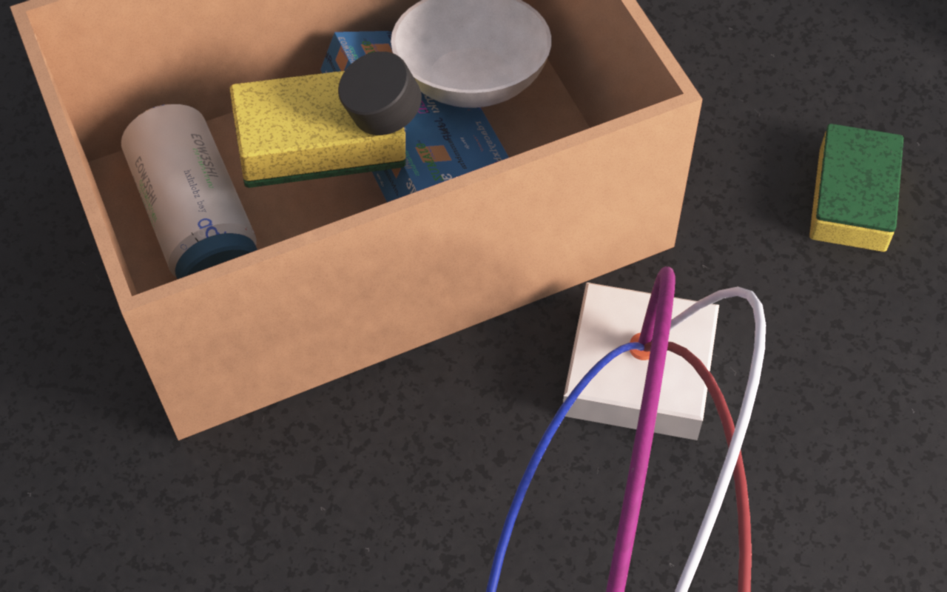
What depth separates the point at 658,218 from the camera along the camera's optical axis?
1000 mm

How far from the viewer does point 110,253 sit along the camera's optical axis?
845 millimetres

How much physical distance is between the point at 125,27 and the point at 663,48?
0.374 meters

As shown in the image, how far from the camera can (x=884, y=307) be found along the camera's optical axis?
1.015m

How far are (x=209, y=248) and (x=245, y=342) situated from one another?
98 millimetres

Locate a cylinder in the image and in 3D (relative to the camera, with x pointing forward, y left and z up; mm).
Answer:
(379, 93), at (938, 62, 133)

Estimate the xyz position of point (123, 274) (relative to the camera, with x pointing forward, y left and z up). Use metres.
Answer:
(0.840, 0.206, 0.012)

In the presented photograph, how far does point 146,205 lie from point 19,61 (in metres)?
0.223

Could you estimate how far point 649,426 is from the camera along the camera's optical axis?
68.8cm

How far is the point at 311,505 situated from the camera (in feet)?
3.094

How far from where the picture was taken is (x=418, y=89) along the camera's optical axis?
0.957 metres

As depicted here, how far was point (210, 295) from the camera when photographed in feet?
2.778

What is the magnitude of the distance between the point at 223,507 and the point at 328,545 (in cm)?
7.6

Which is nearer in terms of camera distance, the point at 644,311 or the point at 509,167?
the point at 509,167

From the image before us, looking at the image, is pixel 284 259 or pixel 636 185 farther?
pixel 636 185

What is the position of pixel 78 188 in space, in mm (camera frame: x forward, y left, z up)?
(870, 241, 66)

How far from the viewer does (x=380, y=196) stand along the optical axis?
1068 millimetres

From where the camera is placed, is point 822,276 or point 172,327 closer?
point 172,327

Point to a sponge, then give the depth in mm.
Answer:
[857,187], 1030 mm
